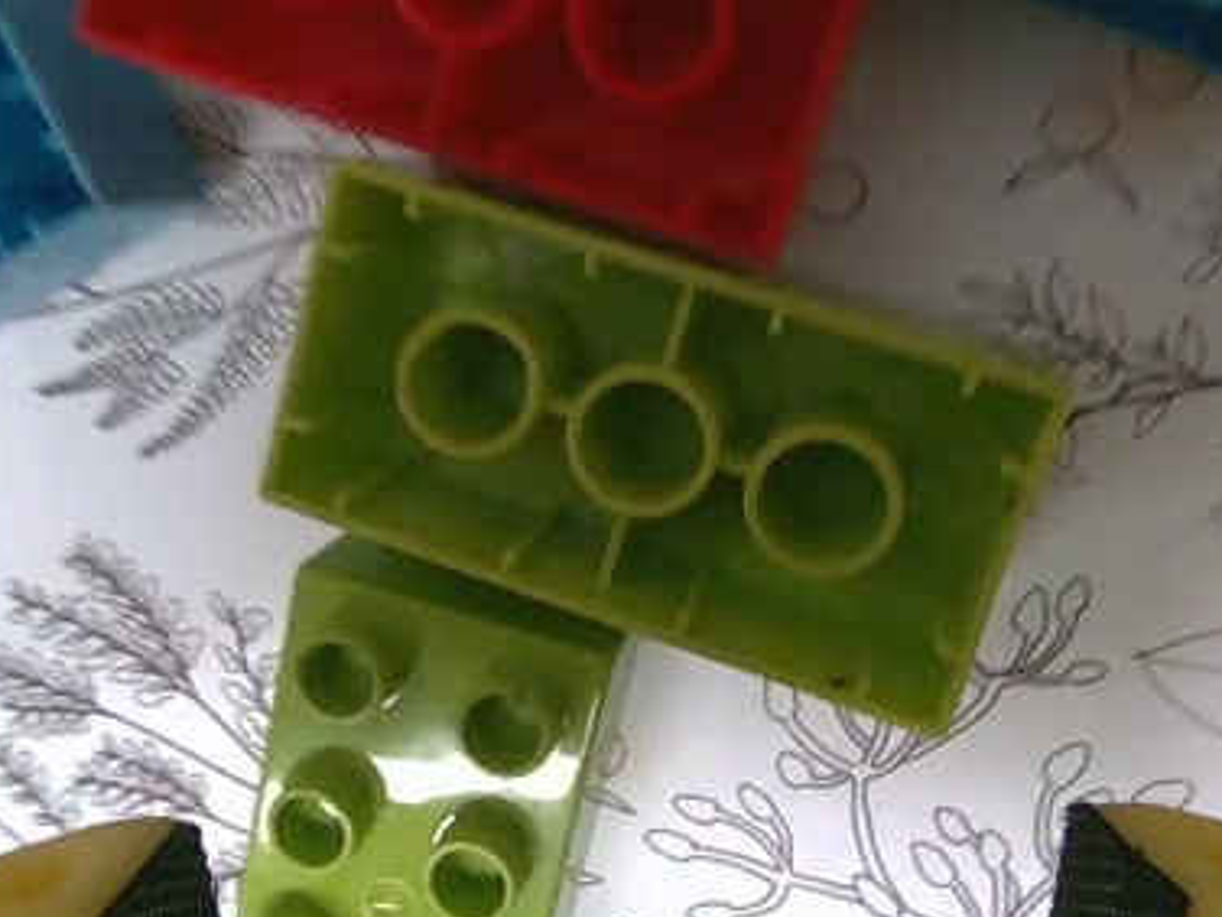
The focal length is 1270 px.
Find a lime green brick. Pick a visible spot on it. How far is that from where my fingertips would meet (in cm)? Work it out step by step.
Where the fingertips would meet: pixel (636, 869), depth ≈ 9.3 cm
Lime green brick: pixel (440, 697), depth ≈ 12.0 cm
Forward = object depth − fingertip depth = 12.0 − 9.3 = 2.7 cm
Right of the fingertips ≈ -1.8 cm
Down from the fingertips ≈ -0.6 cm
Distance = √(forward² + right² + down²) = √(2.7² + (-1.8)² + (-0.6)²) = 3.3 cm
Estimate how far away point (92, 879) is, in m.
0.08
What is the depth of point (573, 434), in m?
0.11
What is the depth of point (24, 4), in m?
0.11
